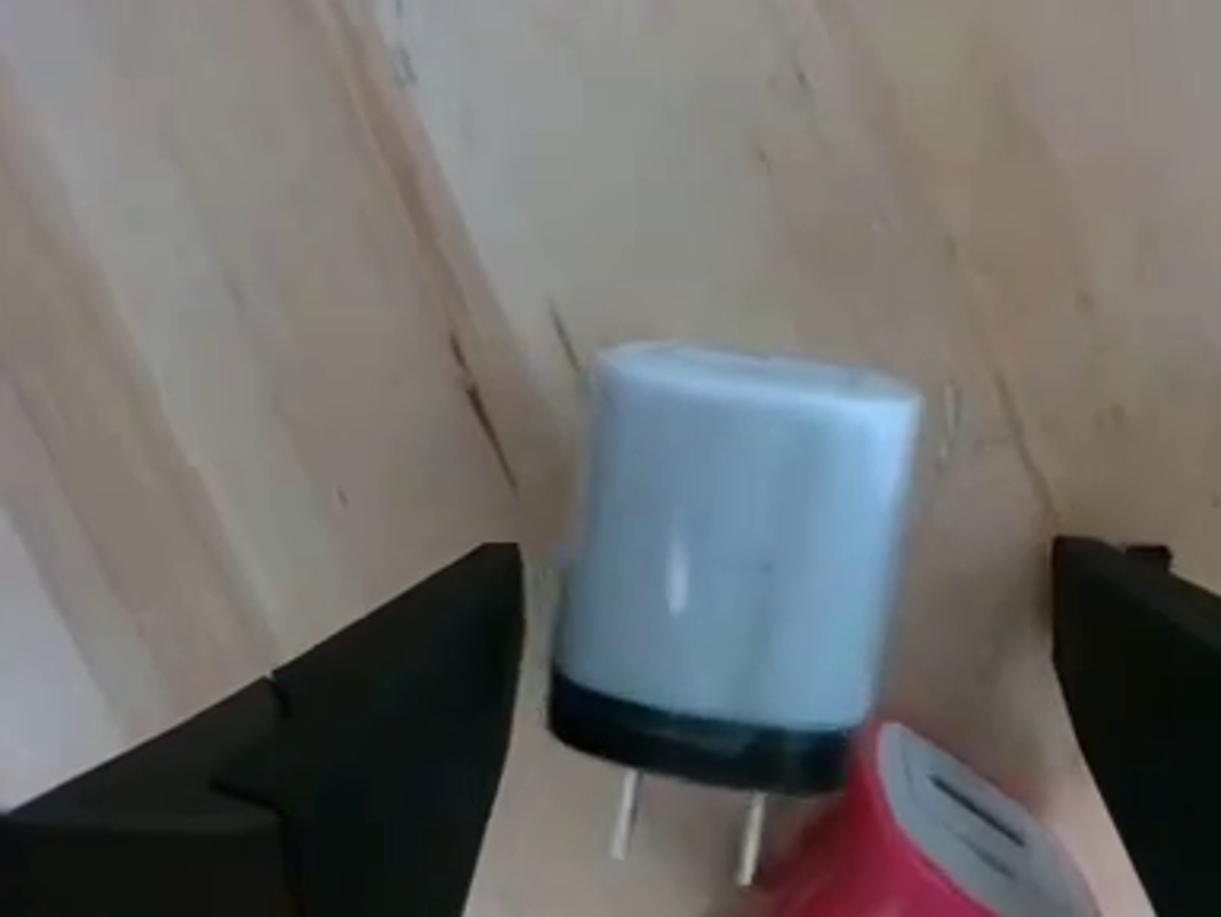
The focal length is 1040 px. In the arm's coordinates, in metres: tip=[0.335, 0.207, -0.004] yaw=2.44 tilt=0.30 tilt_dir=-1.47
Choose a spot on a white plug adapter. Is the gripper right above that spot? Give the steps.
White plug adapter: pixel (734, 604)
Going straight down, the gripper lands at: (816, 594)
Offset right in the image: about -0.005 m
Offset up in the image: about 0.005 m
Image right, in the arm's axes = (cos(yaw), sin(yaw)) = (cos(2.44), sin(2.44)) = (-0.764, 0.645)
Image up, in the arm's axes = (-sin(yaw), cos(yaw)) = (-0.645, -0.764)
Move = offset right * image right + offset up * image up = -0.005 * (-0.764, 0.645) + 0.005 * (-0.645, -0.764) = (0.001, -0.007) m
Target = tip + move = (0.335, 0.207) + (0.001, -0.007) = (0.336, 0.200) m
Length of the move = sqrt(0.001^2 + (-0.007)^2) = 0.007 m
Lined up (within 0.02 m)? 0.007 < 0.02, so yes
